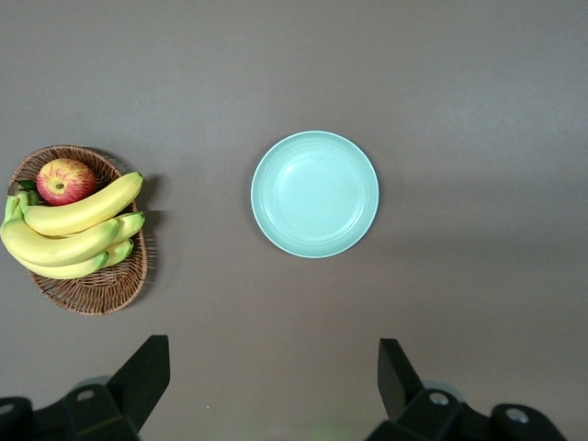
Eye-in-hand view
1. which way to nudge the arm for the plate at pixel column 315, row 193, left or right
right
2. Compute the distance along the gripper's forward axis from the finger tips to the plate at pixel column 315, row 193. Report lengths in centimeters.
41.5 cm
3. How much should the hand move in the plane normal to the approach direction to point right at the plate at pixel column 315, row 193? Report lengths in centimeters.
right: 3.9 cm, then up: 7.6 cm
